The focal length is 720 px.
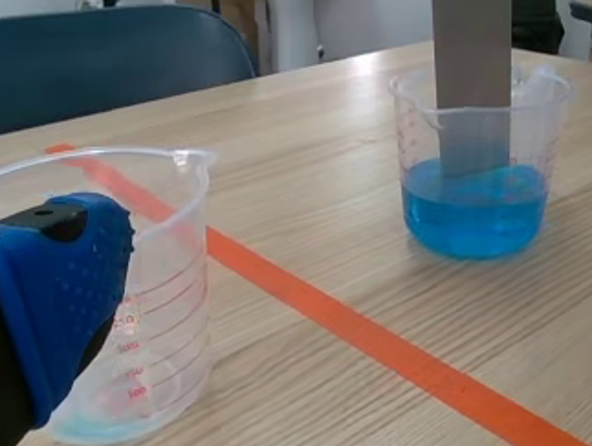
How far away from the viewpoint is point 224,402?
0.284 meters

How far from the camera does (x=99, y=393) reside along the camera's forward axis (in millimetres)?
251

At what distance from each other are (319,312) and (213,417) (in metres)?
0.082

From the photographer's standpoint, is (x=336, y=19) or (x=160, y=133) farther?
(x=336, y=19)

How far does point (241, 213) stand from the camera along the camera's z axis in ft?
1.468

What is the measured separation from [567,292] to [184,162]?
0.194m

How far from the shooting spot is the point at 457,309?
1.101ft

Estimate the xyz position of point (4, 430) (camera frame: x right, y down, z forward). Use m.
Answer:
(-0.035, 0.025, 0.089)

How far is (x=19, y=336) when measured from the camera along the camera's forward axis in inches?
3.54

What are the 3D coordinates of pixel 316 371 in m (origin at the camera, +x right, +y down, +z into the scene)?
(0.009, 0.061, 0.297)

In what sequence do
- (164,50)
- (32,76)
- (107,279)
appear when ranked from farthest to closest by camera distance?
(164,50)
(32,76)
(107,279)

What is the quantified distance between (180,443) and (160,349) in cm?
4.1

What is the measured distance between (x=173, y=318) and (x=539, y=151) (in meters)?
0.206

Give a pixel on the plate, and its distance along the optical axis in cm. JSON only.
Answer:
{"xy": [470, 26], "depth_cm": 36.0}

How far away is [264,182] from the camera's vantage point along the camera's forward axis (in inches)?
19.46

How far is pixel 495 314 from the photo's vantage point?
32.9 cm

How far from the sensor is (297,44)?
2.531 meters

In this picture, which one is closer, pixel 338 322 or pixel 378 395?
pixel 378 395
